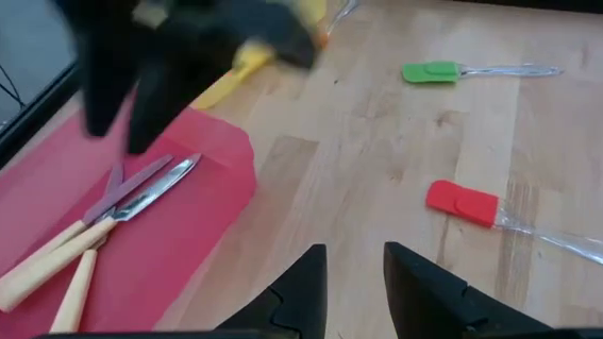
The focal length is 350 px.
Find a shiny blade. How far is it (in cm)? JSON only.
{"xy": [183, 168], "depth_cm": 36.3}
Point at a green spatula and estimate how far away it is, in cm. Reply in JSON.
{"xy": [436, 70], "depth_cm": 39.5}
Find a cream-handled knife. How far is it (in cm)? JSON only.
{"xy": [27, 281], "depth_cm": 29.3}
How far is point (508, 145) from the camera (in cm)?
34.0
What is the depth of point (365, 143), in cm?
36.1
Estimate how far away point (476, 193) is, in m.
0.311
